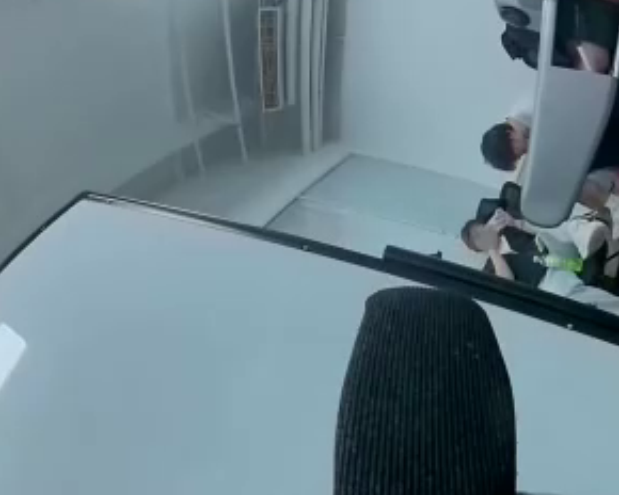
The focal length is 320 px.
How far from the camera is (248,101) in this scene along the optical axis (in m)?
3.424

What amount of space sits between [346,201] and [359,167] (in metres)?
0.744

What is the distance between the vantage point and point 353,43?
3.203 meters

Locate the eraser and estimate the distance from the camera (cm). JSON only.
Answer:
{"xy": [421, 438], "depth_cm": 8.8}

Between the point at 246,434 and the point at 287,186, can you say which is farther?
the point at 287,186

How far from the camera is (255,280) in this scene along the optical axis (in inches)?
14.05

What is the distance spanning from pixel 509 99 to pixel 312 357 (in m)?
3.248

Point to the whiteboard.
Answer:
(120, 417)

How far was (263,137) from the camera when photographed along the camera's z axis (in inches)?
148.58

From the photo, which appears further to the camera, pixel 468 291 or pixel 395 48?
pixel 395 48

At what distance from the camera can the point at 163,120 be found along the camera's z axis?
2765mm

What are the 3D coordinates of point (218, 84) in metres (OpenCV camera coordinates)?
(-0.893, -1.535, 3.161)

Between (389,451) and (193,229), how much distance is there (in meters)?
0.410

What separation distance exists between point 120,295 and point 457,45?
10.909 ft

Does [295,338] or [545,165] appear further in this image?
[295,338]

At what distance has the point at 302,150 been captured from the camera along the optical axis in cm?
367.6

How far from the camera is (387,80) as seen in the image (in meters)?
3.176

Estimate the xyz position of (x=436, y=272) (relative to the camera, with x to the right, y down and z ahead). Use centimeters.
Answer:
(13.6, 2.3, 33.6)

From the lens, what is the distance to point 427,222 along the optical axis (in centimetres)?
244.3
